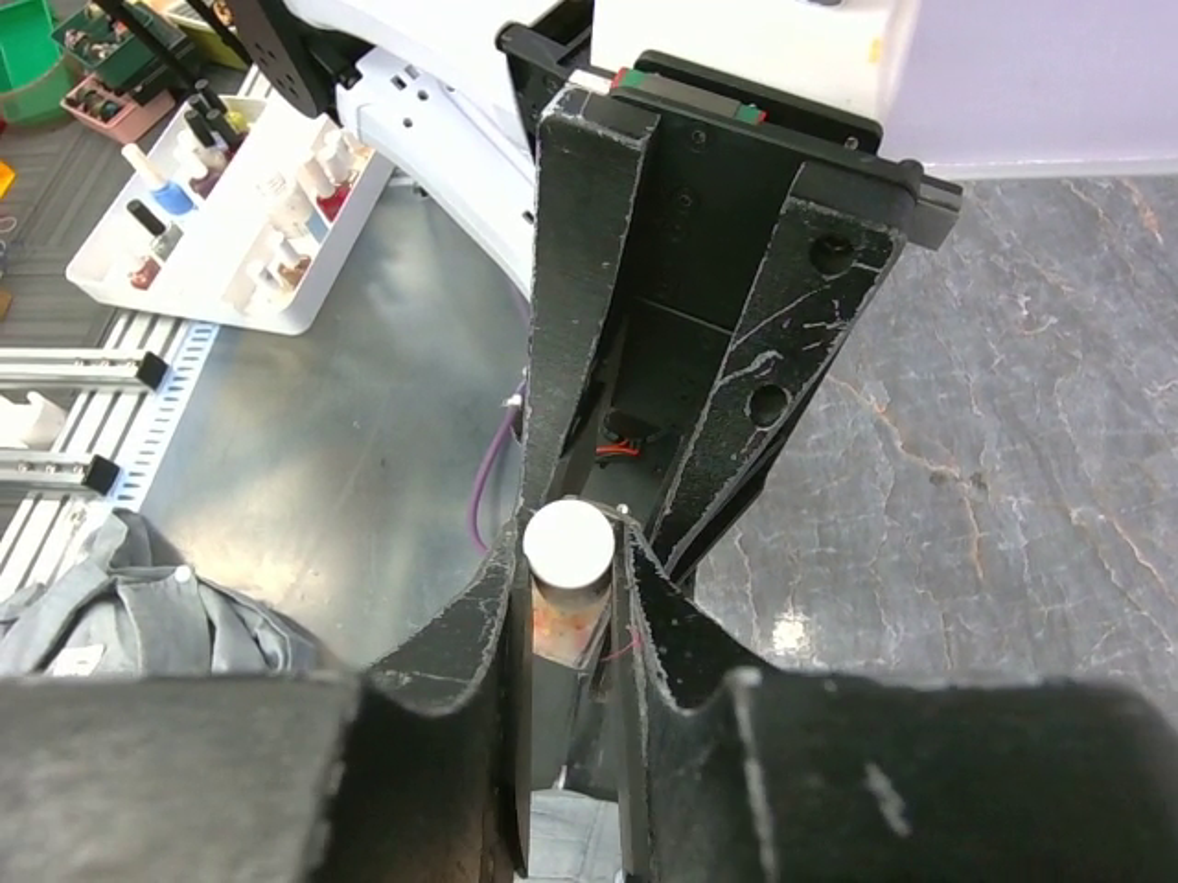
(1) Looking at the picture, what's the actual width of the white cap at (571, 534)?
Solution: The white cap at (571, 534) has a width of 16mm.
(2) Which has the larger distance to the camera, the small nail polish bottle at (166, 234) or the white cap at (571, 534)?
Solution: Of the small nail polish bottle at (166, 234) and the white cap at (571, 534), the more remote from the camera is the small nail polish bottle.
